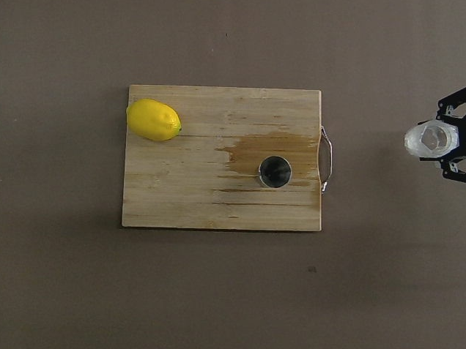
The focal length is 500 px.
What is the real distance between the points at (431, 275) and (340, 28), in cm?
45.8
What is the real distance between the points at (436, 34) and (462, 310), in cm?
48.1
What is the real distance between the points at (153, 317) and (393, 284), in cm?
40.7
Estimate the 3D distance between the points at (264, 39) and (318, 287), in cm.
44.2
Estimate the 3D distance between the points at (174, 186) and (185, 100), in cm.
15.0
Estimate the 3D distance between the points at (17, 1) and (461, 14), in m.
0.807
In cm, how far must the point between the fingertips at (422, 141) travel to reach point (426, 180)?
10.6
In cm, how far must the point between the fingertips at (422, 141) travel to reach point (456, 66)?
18.7
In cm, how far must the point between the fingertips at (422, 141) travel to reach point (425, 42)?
20.8
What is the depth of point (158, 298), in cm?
84.5
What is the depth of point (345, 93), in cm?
89.3
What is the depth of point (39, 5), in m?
0.904
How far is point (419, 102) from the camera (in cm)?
89.2
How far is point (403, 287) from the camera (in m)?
0.849
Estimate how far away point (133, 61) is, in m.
0.895
